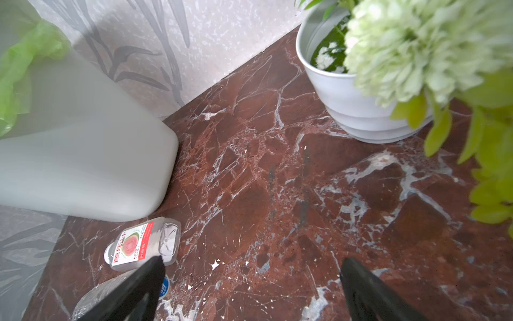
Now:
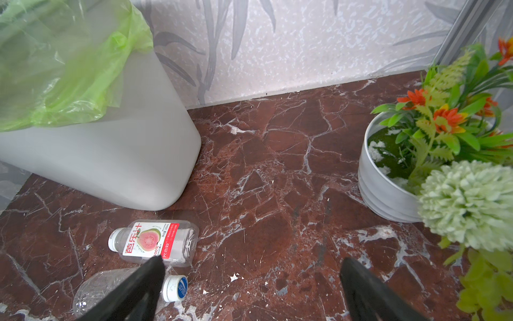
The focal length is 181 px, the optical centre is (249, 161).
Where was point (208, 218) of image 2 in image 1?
[189, 210]
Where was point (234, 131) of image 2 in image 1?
[207, 117]
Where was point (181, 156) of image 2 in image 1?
[151, 156]
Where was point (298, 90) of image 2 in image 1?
[264, 49]
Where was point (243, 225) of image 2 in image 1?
[220, 206]
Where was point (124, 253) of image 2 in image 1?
[113, 263]
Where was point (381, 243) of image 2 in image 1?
[377, 176]
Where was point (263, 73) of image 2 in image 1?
[223, 49]
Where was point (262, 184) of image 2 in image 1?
[236, 158]
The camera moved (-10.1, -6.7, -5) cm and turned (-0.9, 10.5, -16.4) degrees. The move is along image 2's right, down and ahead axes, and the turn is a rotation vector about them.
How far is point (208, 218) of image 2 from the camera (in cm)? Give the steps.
Match in image 1: (189, 210)
Lens distortion: small
With the camera's turn undone = (189, 210) rotated by (0.9, -10.5, 16.4) degrees = (138, 186)
Disparity in x = 138 − 208 = -70 px
Pixels from centre = 138 − 249 = -111 px
Depth = (focal length × move right − pixels from centre × move ahead) ÷ disparity = (181 × (-10.1) − (-111) × (-5)) ÷ (-70) = (-1828.1 − 555) ÷ (-70) = -2383.1 ÷ (-70) = 34.0 cm
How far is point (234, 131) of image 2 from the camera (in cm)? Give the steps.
Match in image 1: (207, 117)
Lens distortion: small
With the camera's turn undone = (207, 117) rotated by (0.9, -10.5, 16.4) degrees = (186, 96)
Disparity in x = 186 − 234 = -48 px
Pixels from centre = 186 − 249 = -63 px
Depth = (focal length × move right − pixels from centre × move ahead) ÷ disparity = (181 × (-10.1) − (-63) × (-5)) ÷ (-48) = (-1828.1 − 315) ÷ (-48) = -2143.1 ÷ (-48) = 44.6 cm
